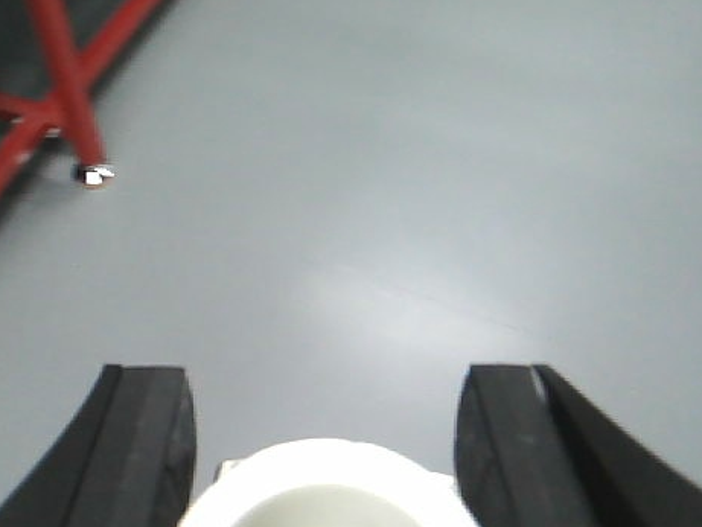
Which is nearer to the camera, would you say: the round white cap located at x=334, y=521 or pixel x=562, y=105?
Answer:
the round white cap located at x=334, y=521
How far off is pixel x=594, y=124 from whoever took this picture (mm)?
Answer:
~1693 millimetres
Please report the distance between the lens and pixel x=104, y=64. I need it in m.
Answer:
~1.625 metres
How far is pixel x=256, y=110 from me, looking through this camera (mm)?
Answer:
~1677 millimetres
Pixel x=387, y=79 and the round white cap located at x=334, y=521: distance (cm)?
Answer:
~171.6 centimetres
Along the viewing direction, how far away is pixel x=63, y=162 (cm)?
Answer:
~155.0 centimetres
